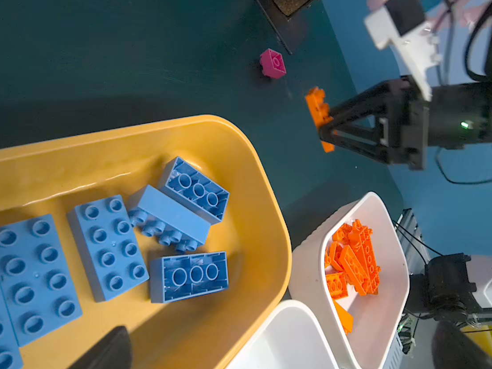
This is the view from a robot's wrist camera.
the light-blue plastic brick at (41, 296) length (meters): 0.062
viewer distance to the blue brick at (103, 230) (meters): 0.205
